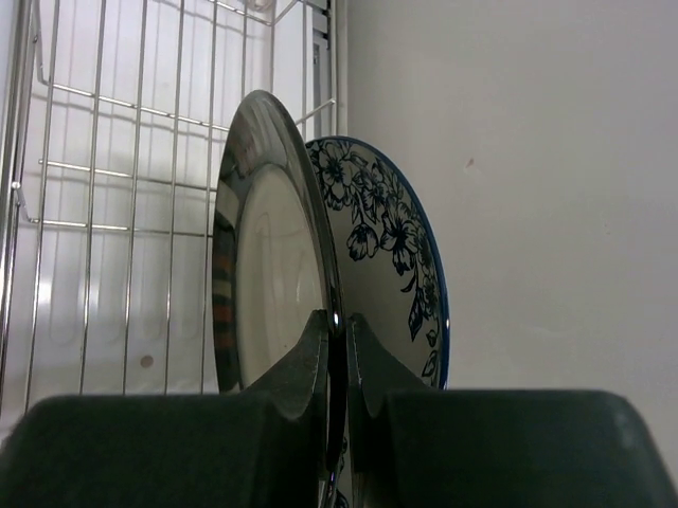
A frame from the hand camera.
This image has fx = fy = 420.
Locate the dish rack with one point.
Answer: (107,212)
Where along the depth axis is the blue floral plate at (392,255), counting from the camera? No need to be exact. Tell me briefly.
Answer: Depth: 19 centimetres.
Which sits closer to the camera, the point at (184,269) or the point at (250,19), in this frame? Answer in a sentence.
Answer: That would be the point at (184,269).
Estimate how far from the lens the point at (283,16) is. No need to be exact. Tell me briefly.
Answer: Close to 42 centimetres.
